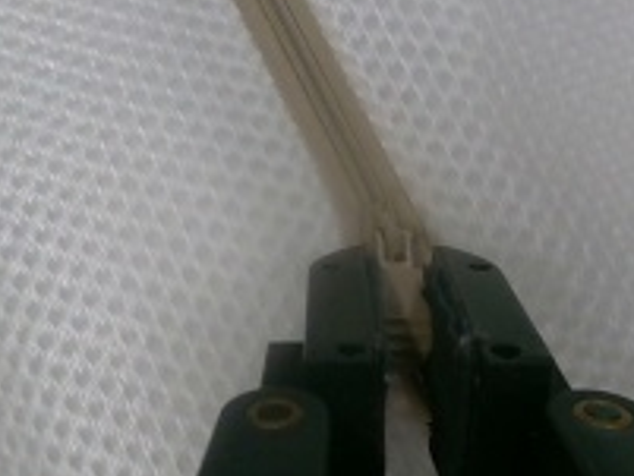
please estimate depth for the zipper slider seen at [395, 234]
I need it in metres. Digits only. 0.107
Could you tell me how far apart the zipper slider seen at [395, 234] and the surface at [550, 269] really are, in metres? Digits only. 0.026
What is the distance between the camera and the surface at [146, 423], in metres? Digits only. 0.097
what is distance of the surface at [550, 269] to the camera
I need it in metres. Digits only. 0.109
How far into the scene is the surface at [370, 124], counting from the camera, in metres? Digits only. 0.116
What's the camera's distance to the surface at [269, 263], in metres? Digits only. 0.105
Please give distance of the surface at [146, 423] from the surface at [569, 338]. I need it in metres. Digits only. 0.065
